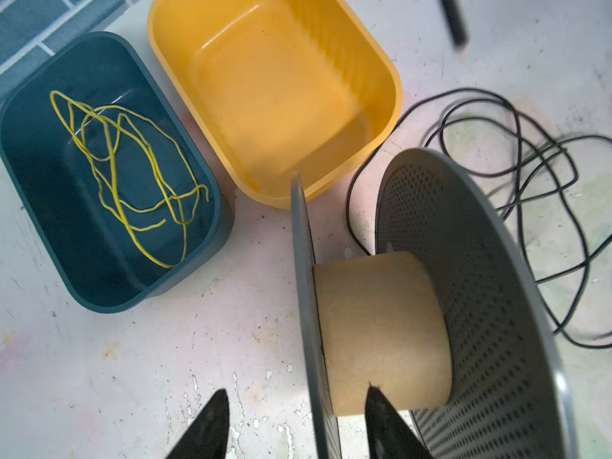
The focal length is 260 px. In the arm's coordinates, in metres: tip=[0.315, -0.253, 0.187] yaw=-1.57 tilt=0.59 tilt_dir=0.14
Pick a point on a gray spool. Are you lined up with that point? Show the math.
Gray spool: pixel (382, 330)
Going straight down, the gripper lands at: (308, 324)
Error right in the image ≈ 0.041 m
Error up in the image ≈ 0.017 m, after correcting for the viewing angle (in raw pixels, the point is below the landing spot)
Image right, in the arm's axes = (cos(yaw), sin(yaw)) = (cos(-1.57), sin(-1.57)) = (0.001, -1.000)
Image up, in the arm's axes = (-sin(yaw), cos(yaw)) = (1.000, 0.001)
Move = error right * image right + error up * image up = 0.041 * (0.001, -1.000) + 0.017 * (1.000, 0.001) = (0.017, -0.041) m
Goal = tip + move = (0.315, -0.253) + (0.017, -0.041) = (0.332, -0.294) m
Distance to move = sqrt(0.017^2 + (-0.041)^2) = 0.044 m
Lined up (within 0.02 m)? 0.044 >= 0.02, so no
